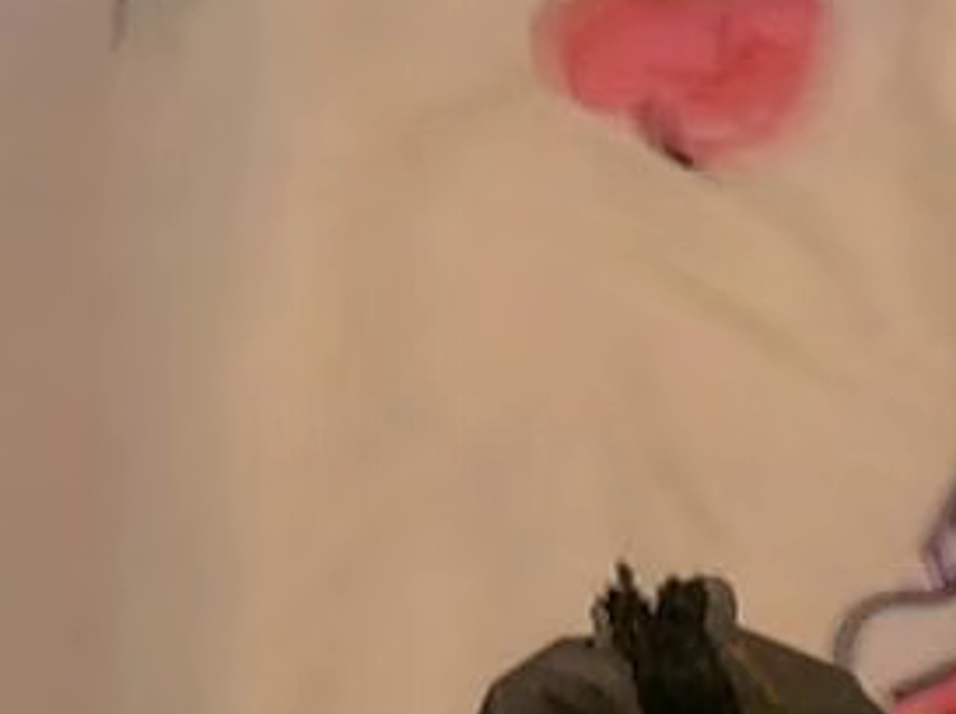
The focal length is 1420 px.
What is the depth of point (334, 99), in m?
0.35
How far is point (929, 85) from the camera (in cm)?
32.5
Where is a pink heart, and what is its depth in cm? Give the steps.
Position in the image: (702, 57)
Edge pixels: (558, 81), (819, 52)
Span in the image = √((819 − 558)² + (81 − 52)²) = 263 px
Actual span ≈ 6.2 cm
Depth = focal length × actual span ÷ span in the image = 1420 × 6.2 ÷ 263 = 33.5 cm
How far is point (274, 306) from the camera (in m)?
0.32
